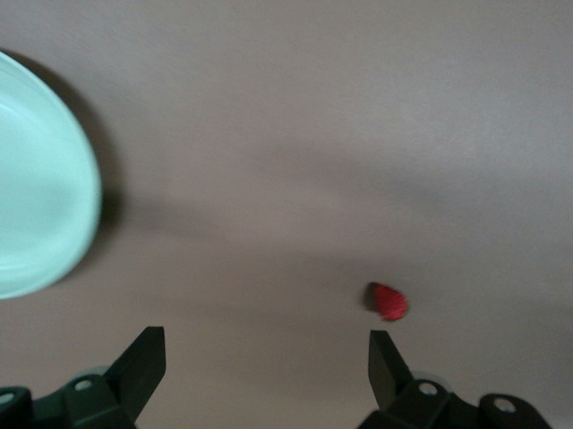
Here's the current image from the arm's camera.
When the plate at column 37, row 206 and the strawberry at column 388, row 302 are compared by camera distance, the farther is the strawberry.
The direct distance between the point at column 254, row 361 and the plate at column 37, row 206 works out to 0.244 meters.
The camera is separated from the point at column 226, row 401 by 0.367 meters.
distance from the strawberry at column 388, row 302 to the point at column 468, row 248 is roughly 0.098 meters
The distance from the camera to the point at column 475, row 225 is 0.337 meters.
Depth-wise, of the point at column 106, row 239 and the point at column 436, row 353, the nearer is the point at column 106, row 239.
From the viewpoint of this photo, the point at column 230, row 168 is 0.296 meters away.
